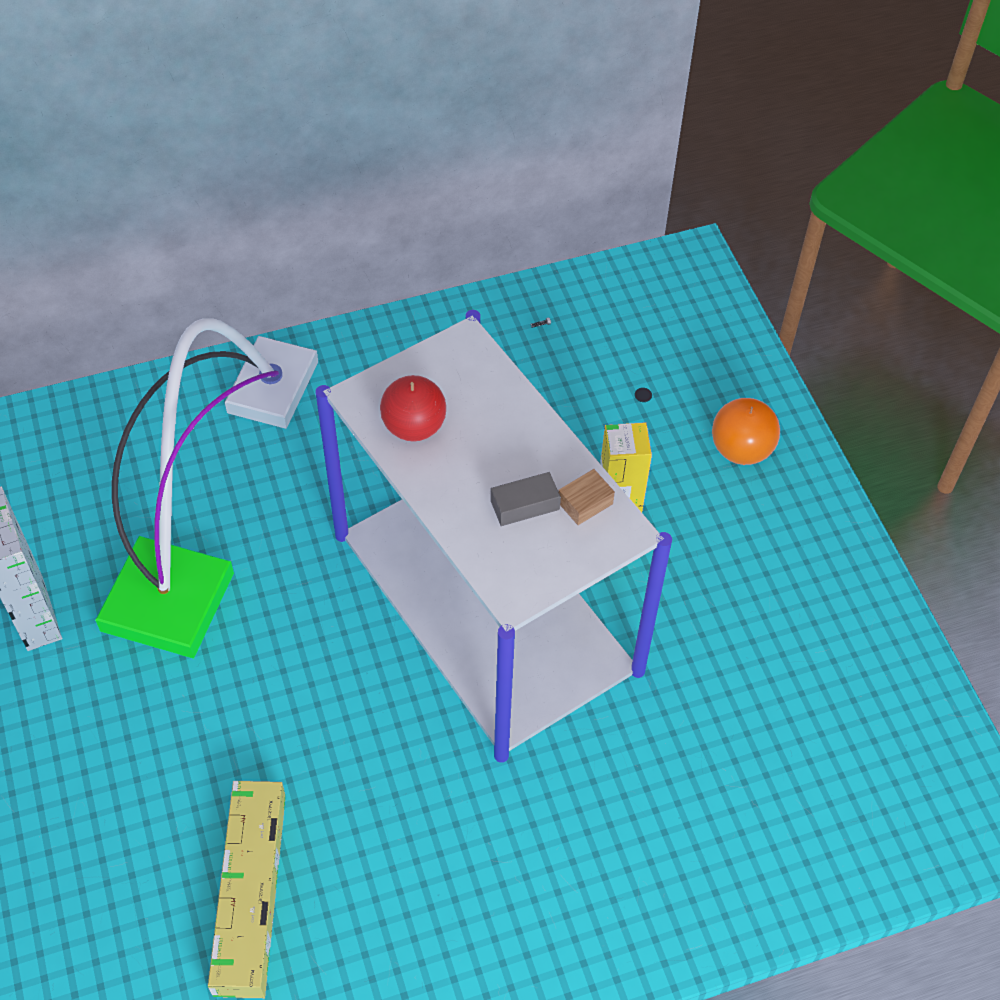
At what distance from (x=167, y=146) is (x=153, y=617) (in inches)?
22.54

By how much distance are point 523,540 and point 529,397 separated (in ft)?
0.55

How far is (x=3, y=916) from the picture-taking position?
1519 millimetres

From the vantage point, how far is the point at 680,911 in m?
1.53

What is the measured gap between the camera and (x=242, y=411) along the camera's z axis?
6.046 ft

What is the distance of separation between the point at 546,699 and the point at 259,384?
526 millimetres

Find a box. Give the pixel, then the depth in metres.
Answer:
[247,890], 1.499 metres

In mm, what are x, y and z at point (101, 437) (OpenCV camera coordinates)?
(-472, -74, 1836)

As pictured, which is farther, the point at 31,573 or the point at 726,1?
the point at 726,1

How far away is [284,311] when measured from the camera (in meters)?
2.15

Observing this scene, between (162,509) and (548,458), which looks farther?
(162,509)

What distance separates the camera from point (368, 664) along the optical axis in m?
1.68

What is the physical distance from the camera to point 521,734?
1.63m

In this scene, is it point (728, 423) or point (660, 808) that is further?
point (728, 423)

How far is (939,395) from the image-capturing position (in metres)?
2.91

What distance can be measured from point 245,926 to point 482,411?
54.6cm

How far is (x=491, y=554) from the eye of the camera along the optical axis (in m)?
1.44

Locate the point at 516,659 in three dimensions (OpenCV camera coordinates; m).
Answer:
(0.018, 0.172, 1.674)
